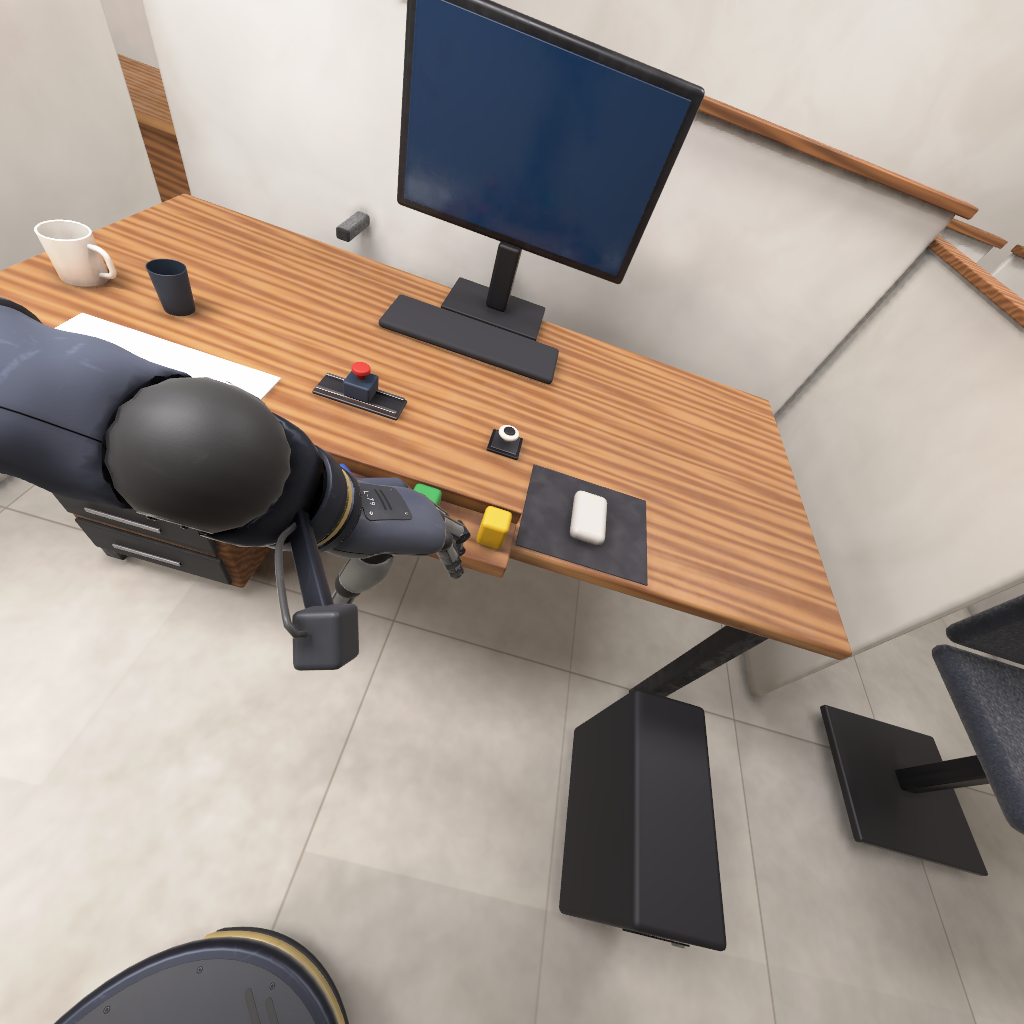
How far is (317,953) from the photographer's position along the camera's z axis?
954mm

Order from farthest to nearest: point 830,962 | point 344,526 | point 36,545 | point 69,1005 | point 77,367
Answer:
point 36,545, point 830,962, point 69,1005, point 344,526, point 77,367

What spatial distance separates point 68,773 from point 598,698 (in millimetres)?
1366

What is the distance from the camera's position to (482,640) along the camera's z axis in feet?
4.832

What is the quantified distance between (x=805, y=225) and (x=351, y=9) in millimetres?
1477

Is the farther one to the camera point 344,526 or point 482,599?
point 482,599

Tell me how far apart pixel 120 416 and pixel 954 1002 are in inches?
84.88

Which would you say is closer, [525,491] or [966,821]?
[525,491]

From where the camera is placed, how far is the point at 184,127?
1534 mm

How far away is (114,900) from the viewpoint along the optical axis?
0.926 metres

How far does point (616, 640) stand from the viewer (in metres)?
1.601

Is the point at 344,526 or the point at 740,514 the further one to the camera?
the point at 740,514

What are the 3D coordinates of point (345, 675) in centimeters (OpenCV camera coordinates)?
(-48.4, 47.6, 130.1)

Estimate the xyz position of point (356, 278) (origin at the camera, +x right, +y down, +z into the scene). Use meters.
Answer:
(-0.429, -0.644, 1.233)

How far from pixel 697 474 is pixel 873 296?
1.113 meters

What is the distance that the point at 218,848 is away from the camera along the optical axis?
1.013 meters

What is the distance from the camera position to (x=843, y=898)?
4.198 feet

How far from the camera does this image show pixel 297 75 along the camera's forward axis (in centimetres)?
137.6

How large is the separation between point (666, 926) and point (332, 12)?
91.12 inches

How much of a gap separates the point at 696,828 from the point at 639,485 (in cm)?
70.1

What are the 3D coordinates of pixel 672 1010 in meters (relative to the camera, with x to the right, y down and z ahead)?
(0.374, 1.162, 1.043)

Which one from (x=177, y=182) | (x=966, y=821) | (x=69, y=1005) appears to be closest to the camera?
(x=69, y=1005)

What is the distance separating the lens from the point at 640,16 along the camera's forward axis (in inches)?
76.33
